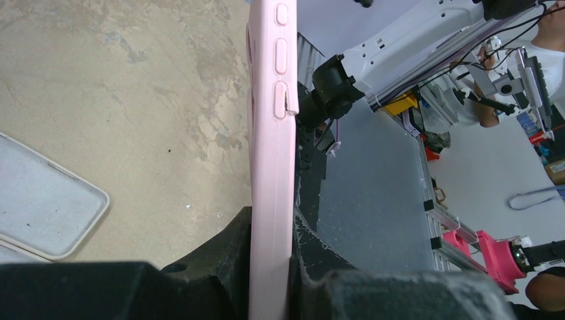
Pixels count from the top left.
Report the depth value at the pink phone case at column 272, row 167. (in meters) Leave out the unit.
0.081
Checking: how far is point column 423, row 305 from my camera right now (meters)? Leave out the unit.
0.031
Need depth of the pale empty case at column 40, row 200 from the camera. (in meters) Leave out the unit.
0.263
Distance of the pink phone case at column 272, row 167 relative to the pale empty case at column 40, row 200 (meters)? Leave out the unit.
0.292
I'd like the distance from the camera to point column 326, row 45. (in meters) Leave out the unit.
0.766
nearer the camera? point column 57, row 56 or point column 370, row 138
point column 57, row 56
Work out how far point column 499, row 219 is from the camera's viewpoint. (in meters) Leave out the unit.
2.291
